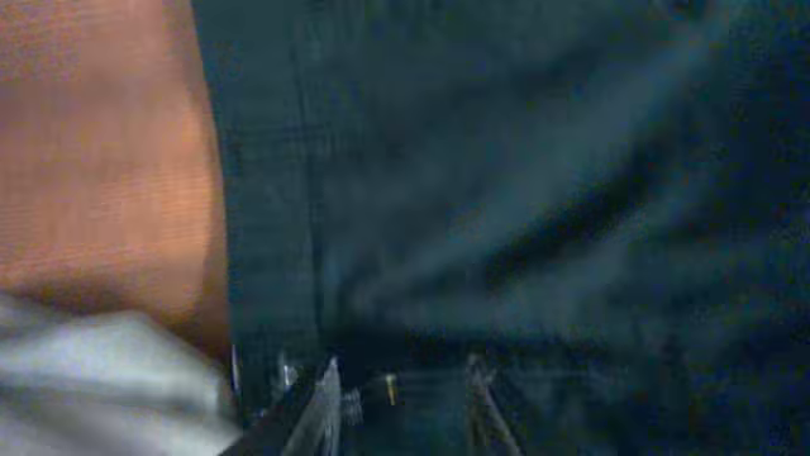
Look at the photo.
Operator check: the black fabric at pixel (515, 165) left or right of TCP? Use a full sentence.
With respect to the fingers, the black fabric at pixel (515, 165) is located on the right.
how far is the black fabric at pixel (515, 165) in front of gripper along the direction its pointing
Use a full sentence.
For the fingertips to be even with the black fabric at pixel (515, 165), the arm must advance 5.1 in.
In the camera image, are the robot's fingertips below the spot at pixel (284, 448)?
No.
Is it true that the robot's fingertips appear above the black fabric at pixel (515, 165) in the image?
No.
